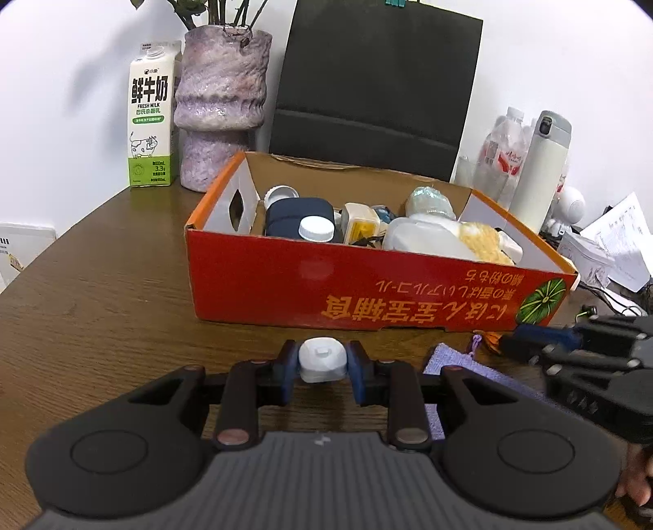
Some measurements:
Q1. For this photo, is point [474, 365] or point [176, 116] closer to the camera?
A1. point [474, 365]

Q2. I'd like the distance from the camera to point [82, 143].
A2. around 17.3 inches

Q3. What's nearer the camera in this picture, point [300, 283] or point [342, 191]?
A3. point [300, 283]

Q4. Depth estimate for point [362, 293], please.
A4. around 7.6 inches

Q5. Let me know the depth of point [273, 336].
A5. around 7.9 inches

